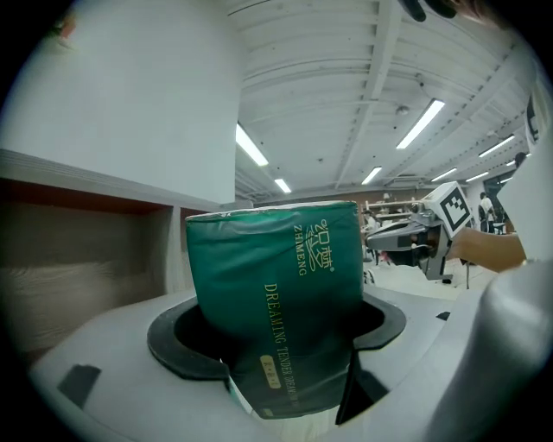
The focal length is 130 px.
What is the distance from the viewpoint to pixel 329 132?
82.19 inches

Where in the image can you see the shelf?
[78, 233]

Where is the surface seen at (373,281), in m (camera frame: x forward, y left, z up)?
(1.900, -1.706, -1.098)

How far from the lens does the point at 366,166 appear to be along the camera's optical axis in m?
3.36

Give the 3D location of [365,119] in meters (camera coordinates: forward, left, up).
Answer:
(1.426, -1.302, 1.506)

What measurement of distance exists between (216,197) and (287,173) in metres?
3.58

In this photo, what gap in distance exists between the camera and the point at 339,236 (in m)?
0.07

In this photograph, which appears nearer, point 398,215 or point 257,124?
point 257,124

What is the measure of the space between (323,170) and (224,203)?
3871 mm

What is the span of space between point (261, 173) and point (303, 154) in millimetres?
1382

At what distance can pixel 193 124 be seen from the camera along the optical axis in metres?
0.33

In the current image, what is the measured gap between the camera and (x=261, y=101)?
1.41 meters

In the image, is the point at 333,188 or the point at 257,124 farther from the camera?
the point at 333,188

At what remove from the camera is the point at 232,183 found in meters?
0.55

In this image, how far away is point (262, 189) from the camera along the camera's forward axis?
4833 millimetres

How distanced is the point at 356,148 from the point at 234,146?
2684 millimetres

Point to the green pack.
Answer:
(276, 293)

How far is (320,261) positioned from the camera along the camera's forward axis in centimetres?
6.8
